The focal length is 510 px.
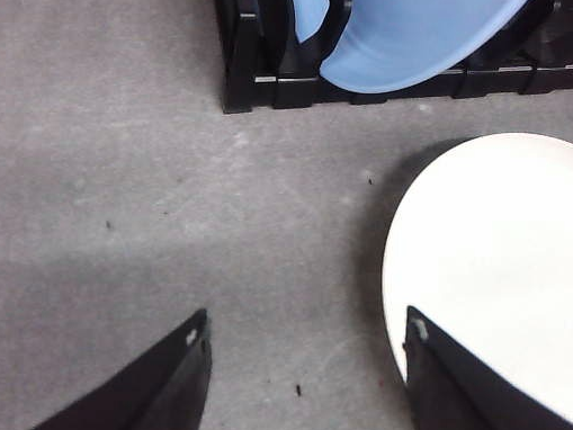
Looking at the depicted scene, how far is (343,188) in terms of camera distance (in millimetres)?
300

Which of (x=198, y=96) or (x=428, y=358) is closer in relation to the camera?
(x=428, y=358)

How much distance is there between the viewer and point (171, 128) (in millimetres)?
291

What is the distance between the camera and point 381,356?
0.269 metres

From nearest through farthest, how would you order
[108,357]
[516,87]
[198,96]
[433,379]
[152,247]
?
[433,379] < [108,357] < [152,247] < [198,96] < [516,87]

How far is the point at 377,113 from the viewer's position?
324 mm

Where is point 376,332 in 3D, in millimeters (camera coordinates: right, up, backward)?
(48, -63, -273)

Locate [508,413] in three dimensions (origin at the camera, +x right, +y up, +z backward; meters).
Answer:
(0.035, -0.031, -0.080)

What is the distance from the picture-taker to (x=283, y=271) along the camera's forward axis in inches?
10.81

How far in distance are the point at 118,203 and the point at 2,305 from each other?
7.0 centimetres

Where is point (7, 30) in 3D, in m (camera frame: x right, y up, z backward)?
(-0.156, 0.103, -0.292)

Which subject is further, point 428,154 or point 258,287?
point 428,154

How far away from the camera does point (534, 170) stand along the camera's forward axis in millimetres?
314

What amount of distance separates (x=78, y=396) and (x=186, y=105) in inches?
6.36

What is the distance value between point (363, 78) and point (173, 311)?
0.156 m

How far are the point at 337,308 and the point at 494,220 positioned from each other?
0.115 metres

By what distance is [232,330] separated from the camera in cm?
25.9

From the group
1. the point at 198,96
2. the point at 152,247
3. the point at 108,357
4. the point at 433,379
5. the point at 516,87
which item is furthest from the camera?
the point at 516,87

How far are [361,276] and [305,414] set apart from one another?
77mm

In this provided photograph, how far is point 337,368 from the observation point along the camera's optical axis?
0.262m

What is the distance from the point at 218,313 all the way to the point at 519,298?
17.1cm

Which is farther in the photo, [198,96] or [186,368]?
[198,96]

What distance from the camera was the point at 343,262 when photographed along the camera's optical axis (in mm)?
283
